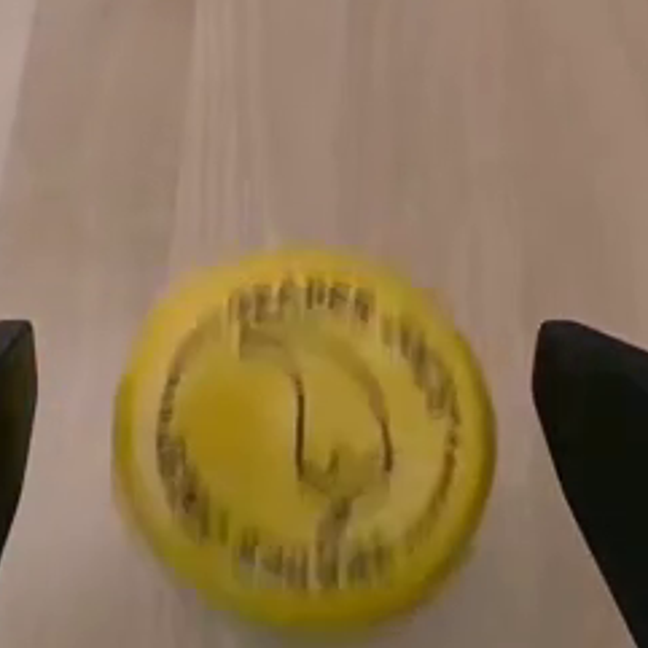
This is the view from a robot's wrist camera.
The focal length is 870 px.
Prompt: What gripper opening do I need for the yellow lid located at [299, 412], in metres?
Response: about 0.047m

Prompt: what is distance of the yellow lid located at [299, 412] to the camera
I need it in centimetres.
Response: about 10.7cm

